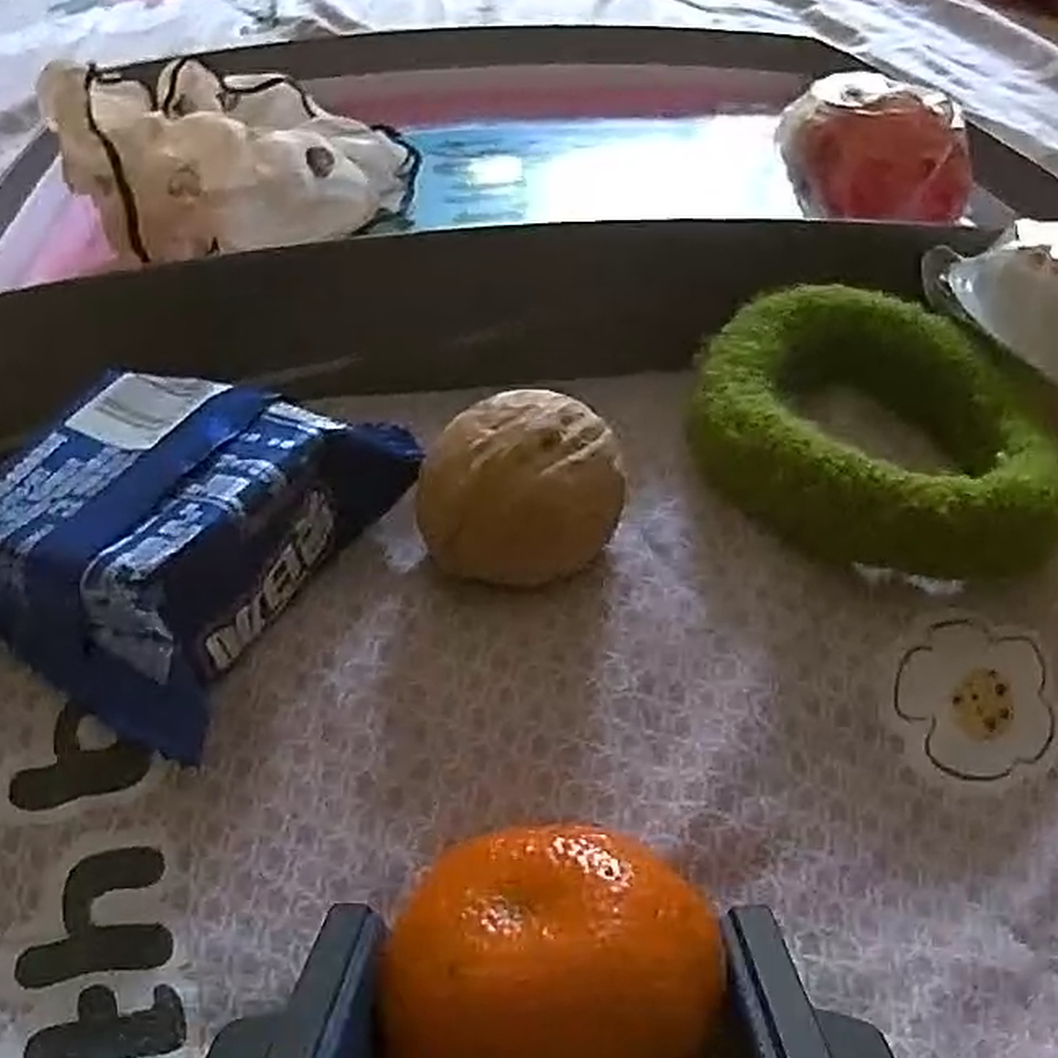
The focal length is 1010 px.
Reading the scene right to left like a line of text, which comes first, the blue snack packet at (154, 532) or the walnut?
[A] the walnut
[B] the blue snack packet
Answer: A
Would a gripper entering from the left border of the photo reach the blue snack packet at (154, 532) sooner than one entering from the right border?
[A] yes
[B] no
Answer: A
